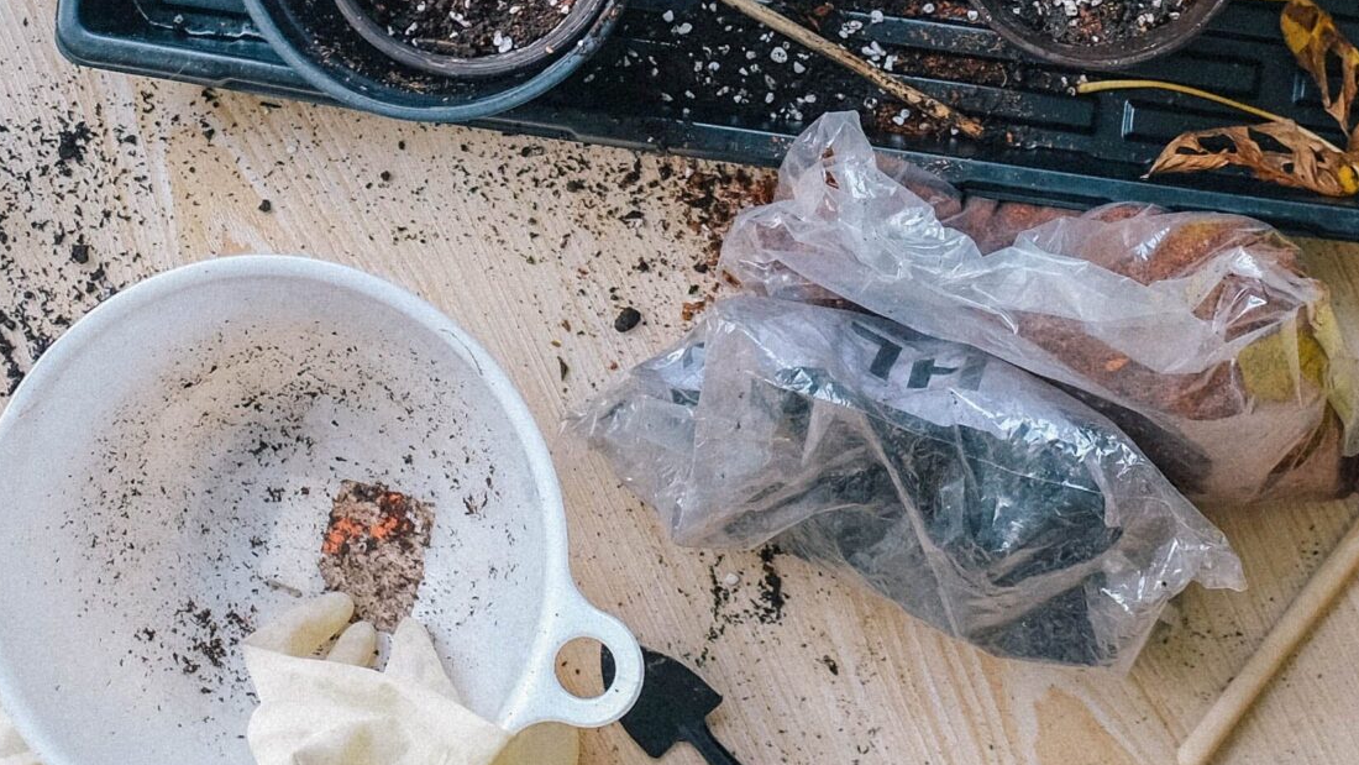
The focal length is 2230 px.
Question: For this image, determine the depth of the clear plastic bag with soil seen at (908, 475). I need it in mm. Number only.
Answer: 767

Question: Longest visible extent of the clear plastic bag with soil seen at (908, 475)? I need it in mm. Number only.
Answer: 224

